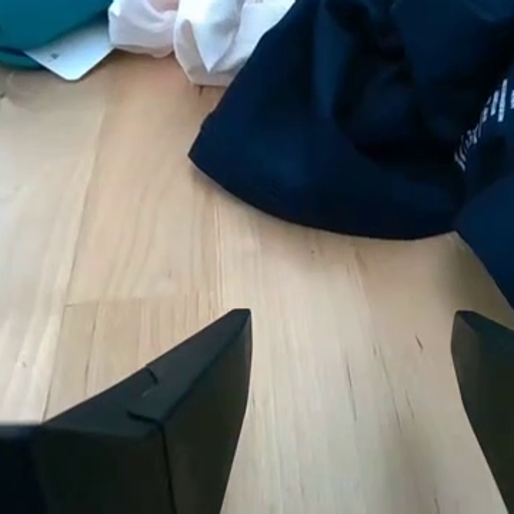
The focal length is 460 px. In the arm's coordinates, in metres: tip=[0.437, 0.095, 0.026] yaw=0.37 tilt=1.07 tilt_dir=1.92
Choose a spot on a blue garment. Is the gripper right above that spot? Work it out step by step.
Blue garment: pixel (0, 27)
Where the gripper would land: (343, 398)
Offset right in the image: about -0.151 m
Offset up in the image: about 0.156 m
Image right, in the arm's axes = (cos(yaw), sin(yaw)) = (cos(0.37), sin(0.37)) = (0.932, 0.362)
Image up, in the arm's axes = (-sin(yaw), cos(yaw)) = (-0.362, 0.932)
Move = offset right * image right + offset up * image up = -0.151 * (0.932, 0.362) + 0.156 * (-0.362, 0.932) = (-0.197, 0.091) m
New position = tip + move = (0.437, 0.095) + (-0.197, 0.091) = (0.240, 0.186) m
Distance to move = sqrt((-0.197)^2 + 0.091^2) = 0.217 m
Lined up (within 0.02 m)? 0.217 >= 0.02, so no
